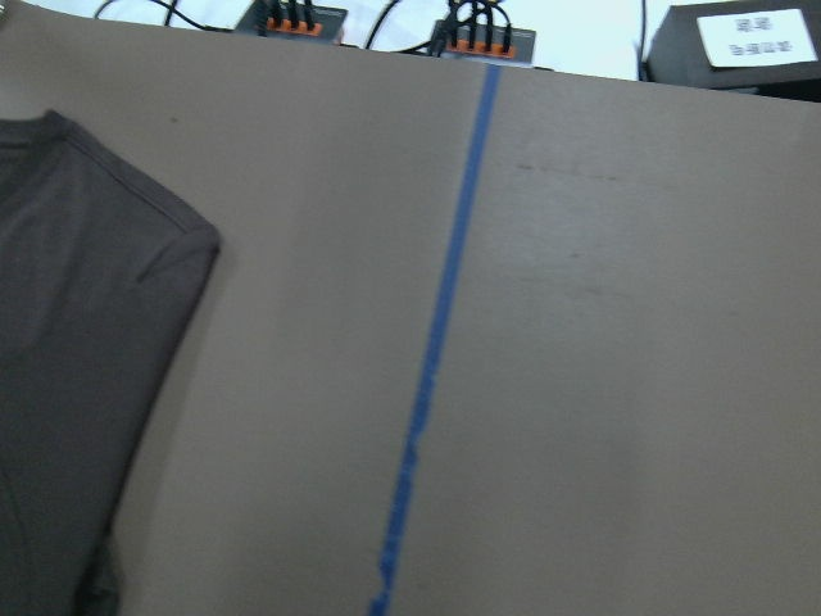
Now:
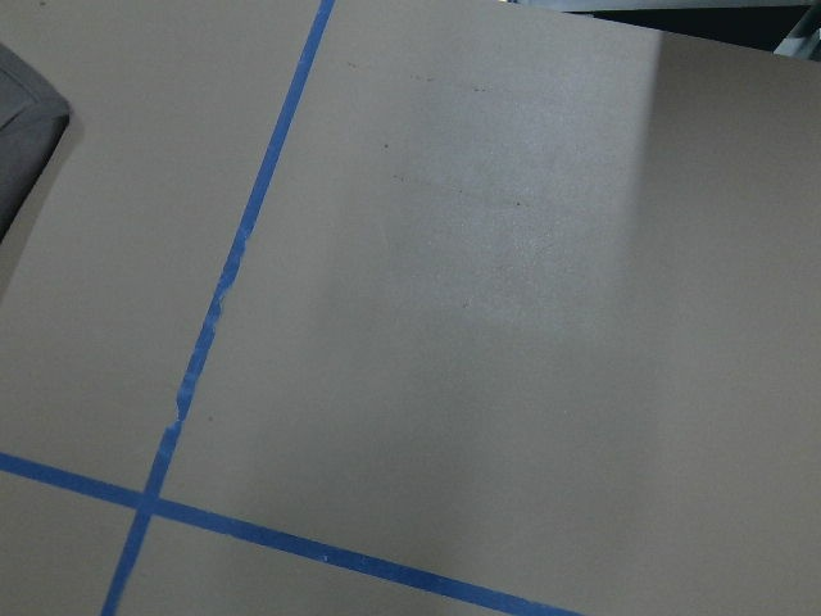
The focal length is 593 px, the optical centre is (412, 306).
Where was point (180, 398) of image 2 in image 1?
[383, 564]
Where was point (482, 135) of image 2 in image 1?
[676, 240]
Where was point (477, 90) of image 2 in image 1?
[662, 189]
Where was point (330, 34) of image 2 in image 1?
[491, 136]
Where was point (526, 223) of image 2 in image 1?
[742, 338]
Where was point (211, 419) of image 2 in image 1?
[423, 587]
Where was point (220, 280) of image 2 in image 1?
[410, 423]
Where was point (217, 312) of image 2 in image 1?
[412, 460]
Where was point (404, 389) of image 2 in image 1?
[636, 541]
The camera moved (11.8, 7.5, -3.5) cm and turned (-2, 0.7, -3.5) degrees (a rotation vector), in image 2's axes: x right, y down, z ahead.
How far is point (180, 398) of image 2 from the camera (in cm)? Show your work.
In image 1: (383, 564)
Lens distortion: small
Without the rotation = (383, 564) rotated by (2, -0.7, 3.5) degrees = (361, 538)
Parallax in x = 361 - 180 = 181 px
Pixels from centre = 361 - 412 = -51 px
Depth = (focal length × move right - pixels from centre × move ahead) / parallax = (593 × 11.8 - (-51) × (-3.5)) / 181 = (6997.4 - 178.5) / 181 = 6818.9 / 181 = 37.7 cm
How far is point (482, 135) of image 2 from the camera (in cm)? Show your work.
In image 1: (676, 240)
Lens distortion: small
Without the rotation = (676, 240) rotated by (2, -0.7, 3.5) degrees = (673, 235)
Parallax in x = 673 - 482 = 191 px
Pixels from centre = 673 - 412 = 261 px
Depth = (focal length × move right - pixels from centre × move ahead) / parallax = (593 × 11.8 - 261 × (-3.5)) / 191 = (6997.4 - (-913.5)) / 191 = 7910.9 / 191 = 41.4 cm
